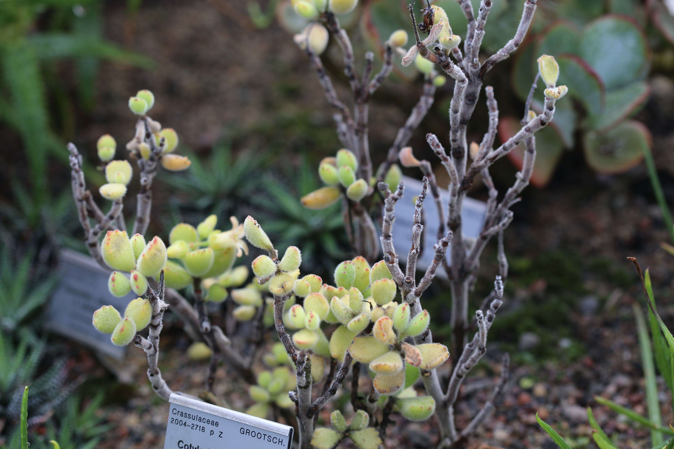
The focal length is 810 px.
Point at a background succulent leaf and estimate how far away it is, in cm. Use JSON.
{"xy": [615, 50], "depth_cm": 68.9}
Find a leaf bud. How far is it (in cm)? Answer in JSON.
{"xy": [416, 407], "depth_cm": 45.7}
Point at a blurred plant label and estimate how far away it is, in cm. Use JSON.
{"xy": [83, 302], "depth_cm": 63.8}
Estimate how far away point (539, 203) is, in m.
0.782
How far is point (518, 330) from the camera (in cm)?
65.5
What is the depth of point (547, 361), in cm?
63.2
